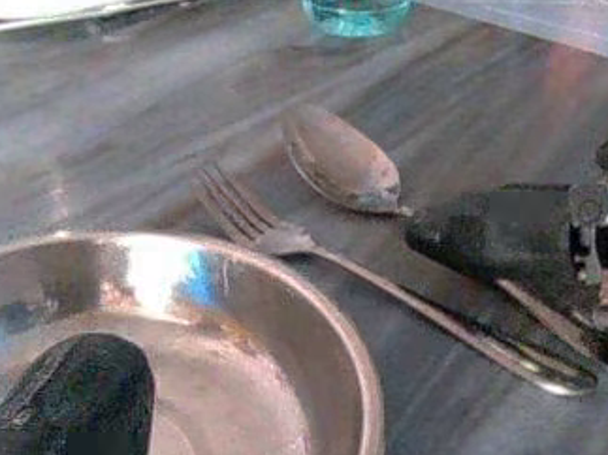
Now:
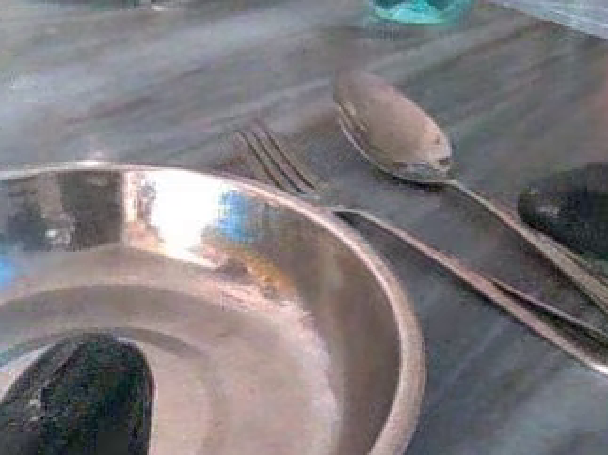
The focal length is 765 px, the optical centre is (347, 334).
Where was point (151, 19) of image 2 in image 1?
[102, 54]
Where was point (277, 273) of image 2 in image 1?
[245, 325]
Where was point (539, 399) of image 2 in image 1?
[493, 421]
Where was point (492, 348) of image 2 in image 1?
[448, 376]
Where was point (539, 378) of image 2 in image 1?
[491, 402]
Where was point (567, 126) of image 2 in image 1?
[508, 137]
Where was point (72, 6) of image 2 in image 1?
[24, 45]
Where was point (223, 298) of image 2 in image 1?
[197, 352]
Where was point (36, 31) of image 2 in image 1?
out of view
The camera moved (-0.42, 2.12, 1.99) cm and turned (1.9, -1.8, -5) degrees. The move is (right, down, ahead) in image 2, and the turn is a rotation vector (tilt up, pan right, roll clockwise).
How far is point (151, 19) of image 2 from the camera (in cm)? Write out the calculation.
Same point in image 1: (102, 54)
Lens distortion: small
Corrected for the turn = (102, 54) rotated by (-1.9, 1.8, 5) degrees = (155, 66)
Parallax in y = 66 - 19 = 47 px
Pixels from centre = 66 - 334 = -268 px
Depth = (focal length * move down - pixels from centre * move ahead) / parallax = (765 * 2.12 - (-268) * 1.99) / 47 = (1621.8 - (-533.32)) / 47 = 2155.12 / 47 = 45.9 cm
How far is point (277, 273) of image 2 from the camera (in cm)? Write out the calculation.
Same point in image 1: (245, 325)
Lens distortion: small
Corrected for the turn = (245, 325) rotated by (-1.9, 1.8, 5) degrees = (269, 343)
Parallax in y = 343 - 273 = 70 px
Pixels from centre = 343 - 334 = 9 px
Depth = (focal length * move down - pixels from centre * move ahead) / parallax = (765 * 2.12 - 9 * 1.99) / 70 = (1621.8 - 17.91) / 70 = 1603.89 / 70 = 22.9 cm
